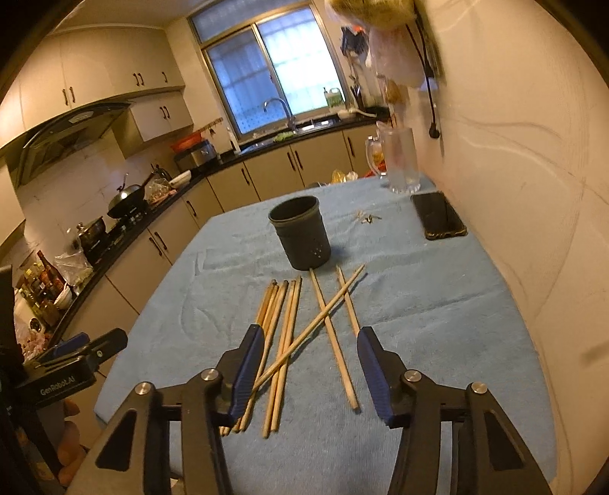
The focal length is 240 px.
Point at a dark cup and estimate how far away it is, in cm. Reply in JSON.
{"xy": [303, 238], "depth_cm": 34.5}
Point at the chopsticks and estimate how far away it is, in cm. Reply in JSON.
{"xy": [289, 343], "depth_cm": 27.7}
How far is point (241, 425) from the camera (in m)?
0.200
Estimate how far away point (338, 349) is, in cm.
24.8
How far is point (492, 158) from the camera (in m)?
0.329
